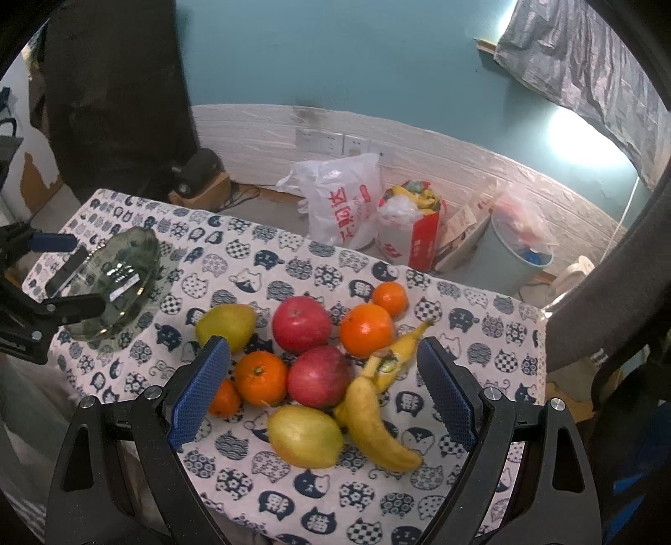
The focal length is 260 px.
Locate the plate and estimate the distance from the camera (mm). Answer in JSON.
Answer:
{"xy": [130, 256], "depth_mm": 415}

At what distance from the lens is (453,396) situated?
76 millimetres

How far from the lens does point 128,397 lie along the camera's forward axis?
0.238m

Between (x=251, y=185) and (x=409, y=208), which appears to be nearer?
(x=409, y=208)

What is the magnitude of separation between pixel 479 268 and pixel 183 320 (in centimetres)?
77.5

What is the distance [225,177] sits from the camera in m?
1.004

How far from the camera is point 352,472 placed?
22.5 centimetres

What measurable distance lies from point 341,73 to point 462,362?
2.501 ft

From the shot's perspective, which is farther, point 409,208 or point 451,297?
point 409,208

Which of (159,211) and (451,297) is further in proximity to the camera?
(159,211)

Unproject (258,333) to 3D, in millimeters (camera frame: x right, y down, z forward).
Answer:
(-88, 82, 330)

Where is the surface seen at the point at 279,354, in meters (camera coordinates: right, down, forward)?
(-0.058, 0.107, 0.316)

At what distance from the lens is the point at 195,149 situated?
37.50 inches

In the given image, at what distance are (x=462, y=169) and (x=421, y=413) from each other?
0.701 metres

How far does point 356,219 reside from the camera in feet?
2.600

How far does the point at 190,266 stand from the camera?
36.4 cm

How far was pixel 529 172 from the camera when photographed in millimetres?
561

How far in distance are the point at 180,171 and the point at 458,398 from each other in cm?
108.8
